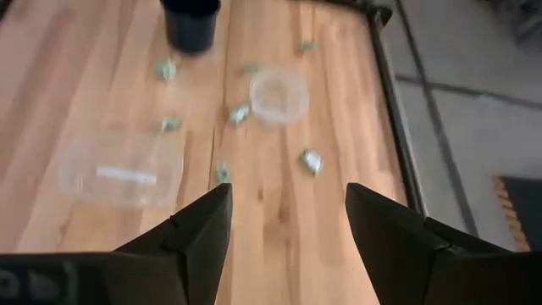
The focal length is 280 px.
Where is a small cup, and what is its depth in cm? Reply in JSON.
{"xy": [189, 32], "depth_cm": 47.1}
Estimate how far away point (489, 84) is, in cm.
215.1
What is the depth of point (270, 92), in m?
0.53
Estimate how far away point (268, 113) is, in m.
0.51
